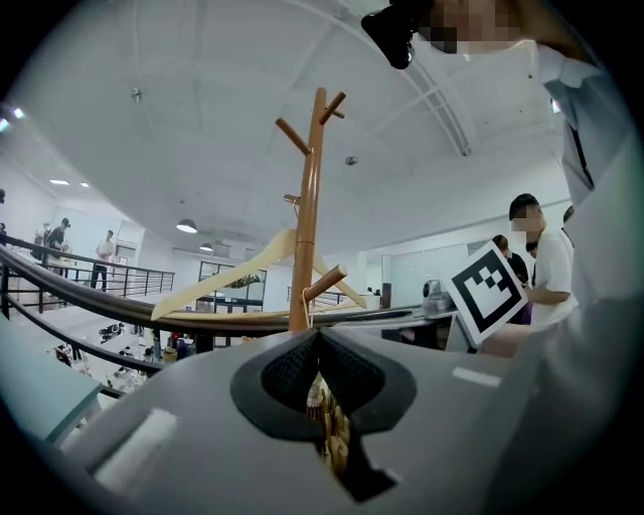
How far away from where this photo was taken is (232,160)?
258.3 centimetres

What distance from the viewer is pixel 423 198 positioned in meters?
2.648

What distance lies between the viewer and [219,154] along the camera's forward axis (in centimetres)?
236.9

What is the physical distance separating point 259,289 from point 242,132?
568.5 centimetres

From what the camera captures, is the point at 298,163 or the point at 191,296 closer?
the point at 191,296

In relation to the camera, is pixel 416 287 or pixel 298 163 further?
pixel 416 287

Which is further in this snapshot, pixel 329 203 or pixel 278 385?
pixel 329 203

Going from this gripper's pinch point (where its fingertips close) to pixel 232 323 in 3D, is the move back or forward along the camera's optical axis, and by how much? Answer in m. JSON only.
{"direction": "forward", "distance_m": 0.355}

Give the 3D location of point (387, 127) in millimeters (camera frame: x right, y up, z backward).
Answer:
(1093, 2079, -1902)

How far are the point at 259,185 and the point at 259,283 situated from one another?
4286 millimetres

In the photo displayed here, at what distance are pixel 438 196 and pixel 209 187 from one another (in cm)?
511.5

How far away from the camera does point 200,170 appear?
2596mm

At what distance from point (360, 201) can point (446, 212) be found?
216.7 cm

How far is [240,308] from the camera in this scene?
19.270 ft

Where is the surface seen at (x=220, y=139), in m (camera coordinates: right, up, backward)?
(-1.804, 2.123, -2.069)

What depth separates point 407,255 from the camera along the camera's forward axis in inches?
178.58

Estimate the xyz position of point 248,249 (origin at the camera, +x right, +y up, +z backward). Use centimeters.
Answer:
(-281.7, 22.5, -562.1)

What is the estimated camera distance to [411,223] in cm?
285.9

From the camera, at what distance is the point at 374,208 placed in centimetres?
358.7

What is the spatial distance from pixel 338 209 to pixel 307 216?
4406mm

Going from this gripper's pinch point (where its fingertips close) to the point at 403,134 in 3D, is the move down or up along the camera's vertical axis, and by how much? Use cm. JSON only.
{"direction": "up", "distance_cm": 209.5}

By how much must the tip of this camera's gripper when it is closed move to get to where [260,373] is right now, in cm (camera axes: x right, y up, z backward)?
(-3.3, 0.5, 5.9)

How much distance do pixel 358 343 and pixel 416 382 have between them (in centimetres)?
3.9

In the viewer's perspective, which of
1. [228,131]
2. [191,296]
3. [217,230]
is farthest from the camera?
[217,230]

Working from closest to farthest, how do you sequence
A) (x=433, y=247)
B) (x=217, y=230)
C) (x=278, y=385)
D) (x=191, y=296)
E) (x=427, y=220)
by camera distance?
(x=278, y=385) → (x=191, y=296) → (x=427, y=220) → (x=433, y=247) → (x=217, y=230)

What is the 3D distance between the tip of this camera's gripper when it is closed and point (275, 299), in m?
6.545

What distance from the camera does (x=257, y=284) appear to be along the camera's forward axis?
6.279 meters
